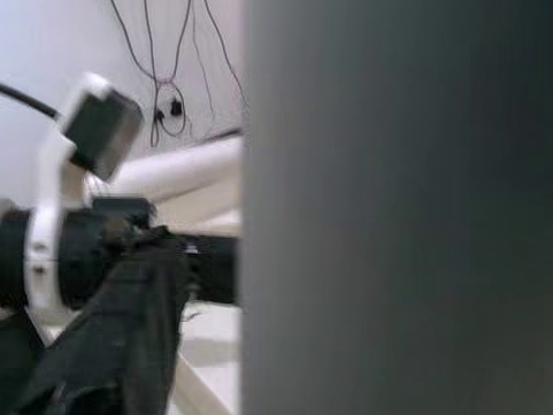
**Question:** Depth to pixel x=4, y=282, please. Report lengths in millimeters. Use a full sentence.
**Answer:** Measured from the camera, pixel x=4, y=282 is 193 mm away.

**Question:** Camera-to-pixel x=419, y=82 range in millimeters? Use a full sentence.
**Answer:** Seen from the camera, pixel x=419, y=82 lies at a depth of 49 mm.

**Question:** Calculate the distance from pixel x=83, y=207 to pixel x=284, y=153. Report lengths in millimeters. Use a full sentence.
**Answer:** The distance from pixel x=83, y=207 to pixel x=284, y=153 is 183 mm.

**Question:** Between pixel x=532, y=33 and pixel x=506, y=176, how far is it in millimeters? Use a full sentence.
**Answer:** The 3D distance between pixel x=506, y=176 and pixel x=532, y=33 comes to 27 mm.

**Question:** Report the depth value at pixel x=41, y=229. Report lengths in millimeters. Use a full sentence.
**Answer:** In this image, the depth of pixel x=41, y=229 is roughly 195 mm.

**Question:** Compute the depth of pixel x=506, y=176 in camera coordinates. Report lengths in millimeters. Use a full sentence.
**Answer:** In camera coordinates, pixel x=506, y=176 has a depth of 48 mm.

